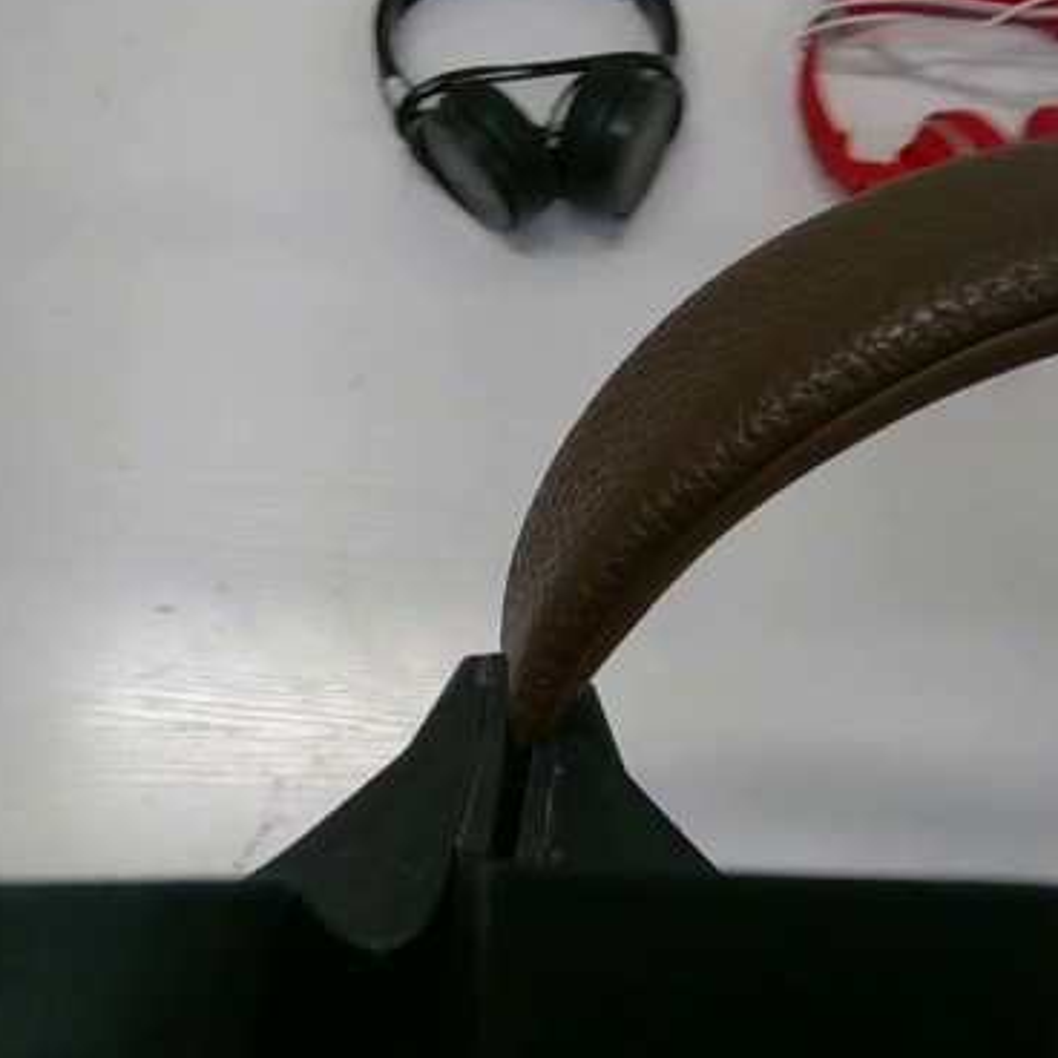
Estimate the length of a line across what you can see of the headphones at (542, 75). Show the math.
True span ≈ 13.3 cm
Endpoints: (385, 92), (674, 62)
Span in the image = sqrt((674 - 385)^2 + (92 - 62)^2) = 291 px
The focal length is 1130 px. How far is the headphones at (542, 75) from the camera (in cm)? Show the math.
Depth = focal length * true span / span in the image = 1130 * 13.3 / 291 = 51.6 cm
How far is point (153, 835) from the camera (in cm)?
46.4
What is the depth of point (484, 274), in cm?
53.1
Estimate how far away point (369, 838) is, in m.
0.089
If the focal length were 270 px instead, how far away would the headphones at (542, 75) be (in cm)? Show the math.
Depth = focal length * true span / span in the image = 270 * 13.3 / 291 = 12.3 cm
